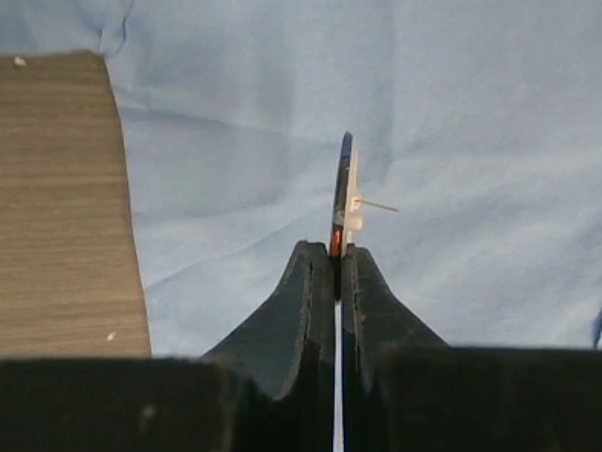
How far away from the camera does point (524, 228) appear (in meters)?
0.25

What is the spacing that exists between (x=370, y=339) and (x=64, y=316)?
16.4 centimetres

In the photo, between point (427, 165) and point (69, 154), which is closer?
point (69, 154)

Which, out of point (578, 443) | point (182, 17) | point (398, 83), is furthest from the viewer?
point (398, 83)

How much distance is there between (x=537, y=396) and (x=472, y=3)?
0.678 feet

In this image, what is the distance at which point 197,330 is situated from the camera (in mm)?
233

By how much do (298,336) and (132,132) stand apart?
0.442 ft

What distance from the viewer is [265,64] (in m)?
0.20

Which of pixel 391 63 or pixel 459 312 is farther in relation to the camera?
pixel 459 312

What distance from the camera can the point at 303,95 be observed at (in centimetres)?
21.1

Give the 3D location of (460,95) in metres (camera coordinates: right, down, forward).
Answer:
(0.061, -0.050, 0.223)

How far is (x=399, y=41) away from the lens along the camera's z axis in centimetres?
21.1

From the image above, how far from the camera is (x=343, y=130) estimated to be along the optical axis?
21.8 cm

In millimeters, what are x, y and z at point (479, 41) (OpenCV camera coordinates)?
(67, -69, 217)

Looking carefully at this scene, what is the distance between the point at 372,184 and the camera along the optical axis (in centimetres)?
22.8

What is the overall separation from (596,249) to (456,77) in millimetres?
110

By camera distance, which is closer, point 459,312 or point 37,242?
point 37,242

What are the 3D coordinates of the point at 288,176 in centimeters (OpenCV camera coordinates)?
(-0.4, -1.8, 22.0)

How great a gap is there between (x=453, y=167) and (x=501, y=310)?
7.3 centimetres

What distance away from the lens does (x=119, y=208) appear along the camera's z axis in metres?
0.21

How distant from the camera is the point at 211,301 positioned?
23.0 centimetres

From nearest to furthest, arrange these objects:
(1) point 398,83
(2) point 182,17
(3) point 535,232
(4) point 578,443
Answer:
(4) point 578,443
(2) point 182,17
(1) point 398,83
(3) point 535,232

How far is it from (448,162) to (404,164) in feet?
0.06
